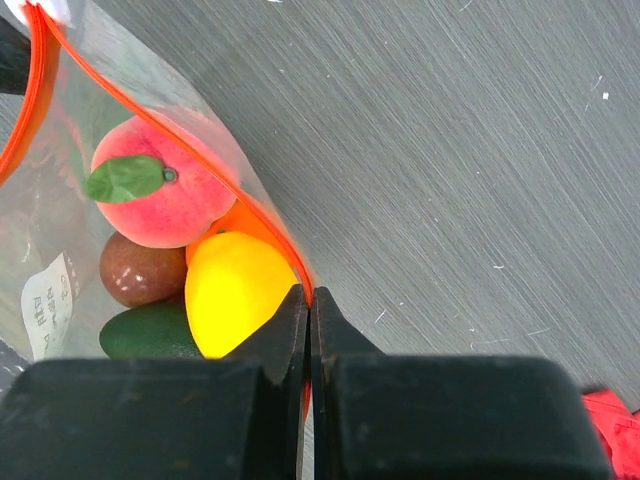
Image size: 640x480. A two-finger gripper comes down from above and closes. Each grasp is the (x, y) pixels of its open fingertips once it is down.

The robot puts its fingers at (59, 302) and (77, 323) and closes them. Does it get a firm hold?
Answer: No

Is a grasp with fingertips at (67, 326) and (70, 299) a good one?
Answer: No

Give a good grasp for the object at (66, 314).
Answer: [[51, 309], [86, 316]]

